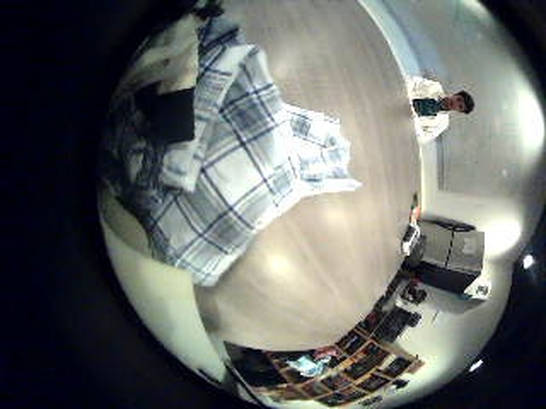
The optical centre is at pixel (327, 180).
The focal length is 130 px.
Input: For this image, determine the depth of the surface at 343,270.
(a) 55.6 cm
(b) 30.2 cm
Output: b
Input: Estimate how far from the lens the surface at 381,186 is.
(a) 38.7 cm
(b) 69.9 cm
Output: a
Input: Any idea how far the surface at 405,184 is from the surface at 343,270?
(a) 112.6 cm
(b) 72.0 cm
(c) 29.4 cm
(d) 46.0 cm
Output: d
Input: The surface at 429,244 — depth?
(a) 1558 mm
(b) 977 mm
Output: a
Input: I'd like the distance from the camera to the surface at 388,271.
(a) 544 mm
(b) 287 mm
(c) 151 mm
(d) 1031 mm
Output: a
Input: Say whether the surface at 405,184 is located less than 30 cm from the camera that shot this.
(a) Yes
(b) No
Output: b
